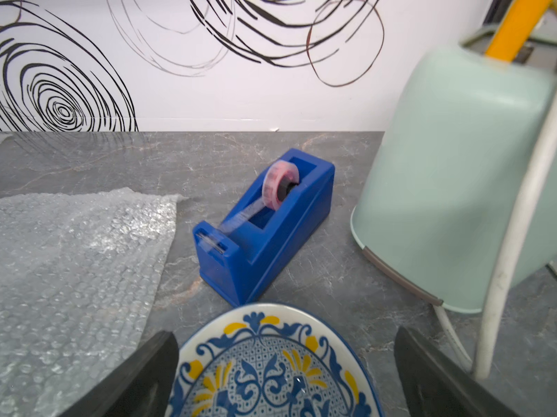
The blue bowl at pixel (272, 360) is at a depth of 150 mm.
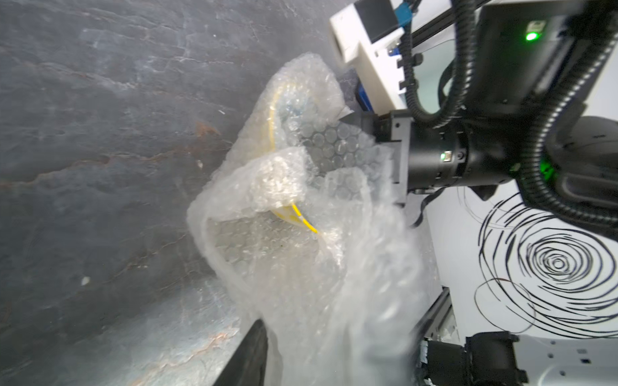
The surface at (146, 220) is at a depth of 140 mm.
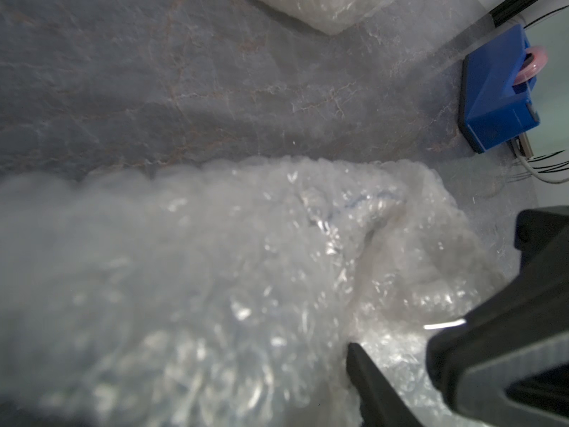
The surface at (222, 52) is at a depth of 134 mm.
